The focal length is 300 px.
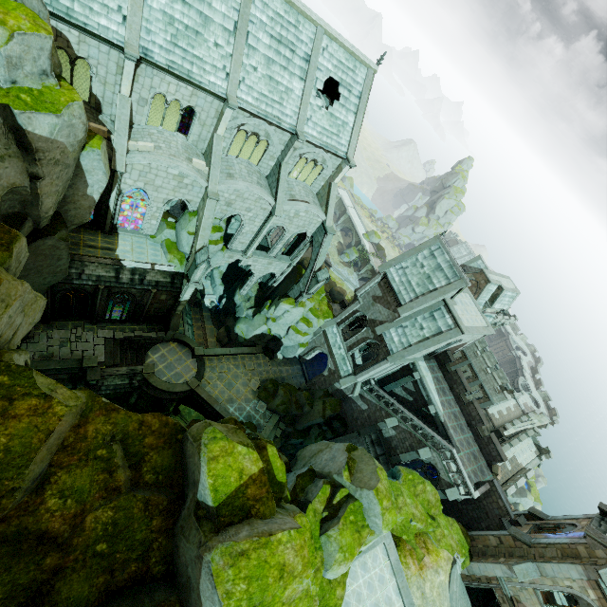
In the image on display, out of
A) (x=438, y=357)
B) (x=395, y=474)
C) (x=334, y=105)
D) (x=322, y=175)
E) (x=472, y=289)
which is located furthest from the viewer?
(x=472, y=289)

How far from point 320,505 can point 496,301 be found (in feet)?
135

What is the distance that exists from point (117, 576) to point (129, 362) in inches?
802

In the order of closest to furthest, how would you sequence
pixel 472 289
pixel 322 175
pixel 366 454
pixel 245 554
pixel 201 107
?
pixel 245 554 → pixel 366 454 → pixel 201 107 → pixel 322 175 → pixel 472 289

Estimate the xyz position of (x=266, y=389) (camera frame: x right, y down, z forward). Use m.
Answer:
(-4.14, 9.48, 33.53)

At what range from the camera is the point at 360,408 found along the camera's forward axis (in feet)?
107

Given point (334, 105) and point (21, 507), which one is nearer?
point (21, 507)

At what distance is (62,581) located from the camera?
28.4ft

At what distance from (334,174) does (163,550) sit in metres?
29.0

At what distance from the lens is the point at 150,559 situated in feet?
32.7

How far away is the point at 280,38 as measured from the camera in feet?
70.7

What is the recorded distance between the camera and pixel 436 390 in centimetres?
2995

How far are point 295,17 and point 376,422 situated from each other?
3479 centimetres

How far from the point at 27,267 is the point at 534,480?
290ft

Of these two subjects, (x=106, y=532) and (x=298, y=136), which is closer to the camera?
(x=106, y=532)

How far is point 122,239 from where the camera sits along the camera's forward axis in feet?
77.7

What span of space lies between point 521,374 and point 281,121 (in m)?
72.9

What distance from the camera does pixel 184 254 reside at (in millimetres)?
25812

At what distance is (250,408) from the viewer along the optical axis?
31.9 m

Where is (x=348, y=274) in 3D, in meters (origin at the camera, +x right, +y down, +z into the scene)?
(9.66, -6.20, 65.06)

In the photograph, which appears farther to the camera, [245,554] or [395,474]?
[395,474]

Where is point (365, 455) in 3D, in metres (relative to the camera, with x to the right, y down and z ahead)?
(4.00, 9.80, 19.55)

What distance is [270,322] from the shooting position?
110 feet
